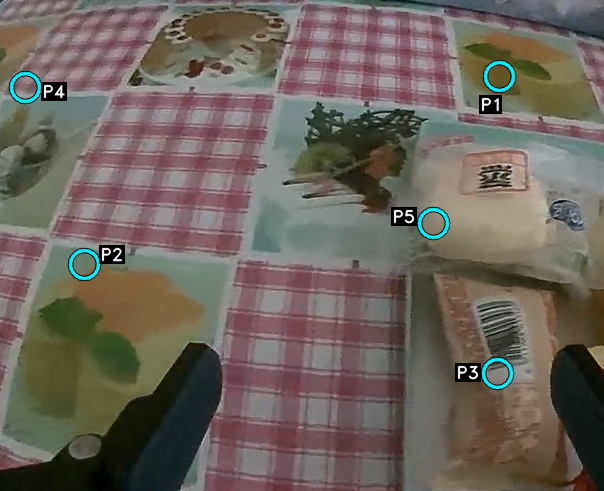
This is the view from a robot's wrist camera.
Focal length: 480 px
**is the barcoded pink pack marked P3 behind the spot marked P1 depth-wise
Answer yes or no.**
no

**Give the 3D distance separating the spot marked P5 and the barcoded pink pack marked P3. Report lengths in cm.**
7

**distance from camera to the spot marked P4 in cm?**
34

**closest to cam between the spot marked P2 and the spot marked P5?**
spot marked P5

